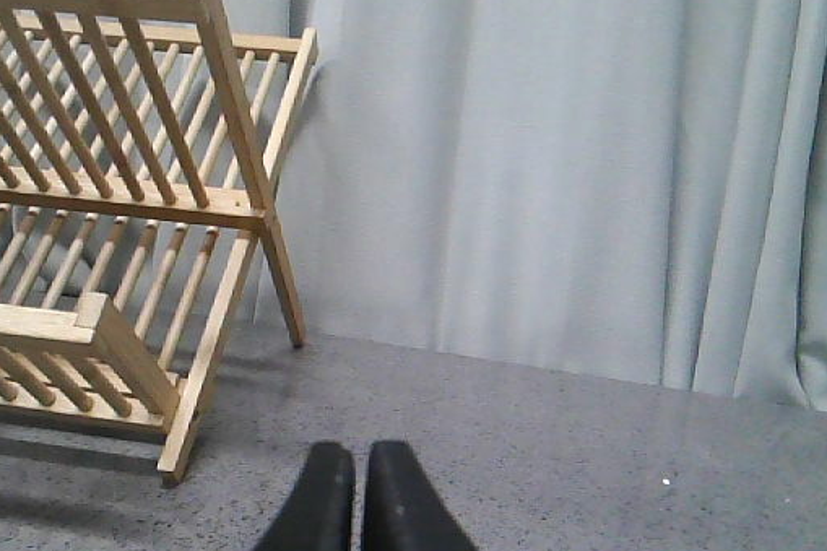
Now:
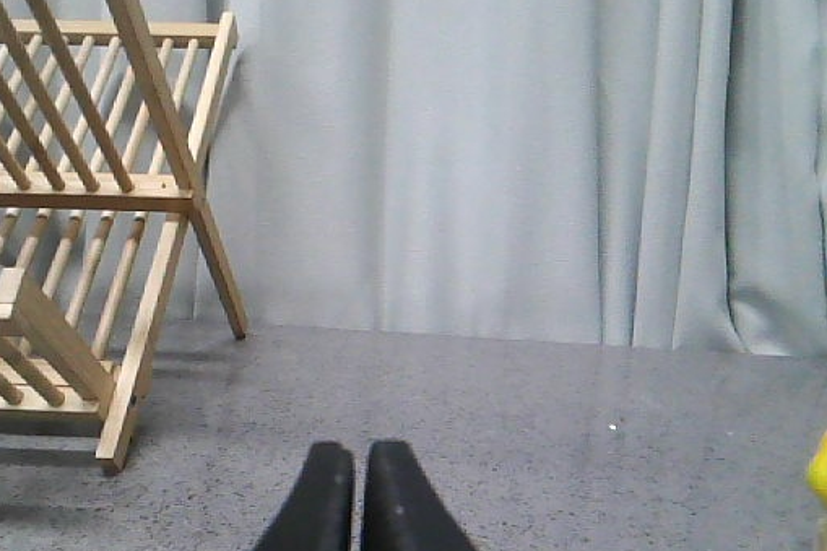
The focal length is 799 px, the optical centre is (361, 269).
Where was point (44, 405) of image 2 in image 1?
[113, 414]
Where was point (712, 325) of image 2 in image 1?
[777, 376]
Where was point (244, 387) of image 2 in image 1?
[300, 402]
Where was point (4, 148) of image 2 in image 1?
[87, 153]
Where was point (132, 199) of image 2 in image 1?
[207, 214]
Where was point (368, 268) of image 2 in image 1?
[428, 287]
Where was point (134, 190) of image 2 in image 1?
[209, 206]
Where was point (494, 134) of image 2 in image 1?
[567, 164]
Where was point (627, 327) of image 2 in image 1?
[689, 370]
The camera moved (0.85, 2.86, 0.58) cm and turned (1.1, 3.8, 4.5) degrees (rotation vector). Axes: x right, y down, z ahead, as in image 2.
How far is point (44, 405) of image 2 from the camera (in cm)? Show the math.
In image 1: (113, 414)
Lens distortion: small
With the camera's turn undone = (113, 414) rotated by (-1.1, -3.8, -4.5) degrees = (66, 455)
Shift in y = 455 - 405 = 50 px
Pixels from centre = 455 - 269 = 186 px
Depth = (focal length * move down - pixels from centre * move ahead) / shift = (799 * 2.86 - 186 * 0.58) / 50 = (2285.14 - 107.88) / 50 = 2177.26 / 50 = 43.5 cm
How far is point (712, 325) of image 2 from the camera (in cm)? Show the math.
In image 1: (777, 376)
Lens distortion: small
With the camera's turn undone = (777, 376) rotated by (-1.1, -3.8, -4.5) degrees = (720, 358)
Shift in y = 358 - 325 = 33 px
Pixels from centre = 358 - 269 = 89 px
Depth = (focal length * move down - pixels from centre * move ahead) / shift = (799 * 2.86 - 89 * 0.58) / 33 = (2285.14 - 51.62) / 33 = 2233.52 / 33 = 67.7 cm
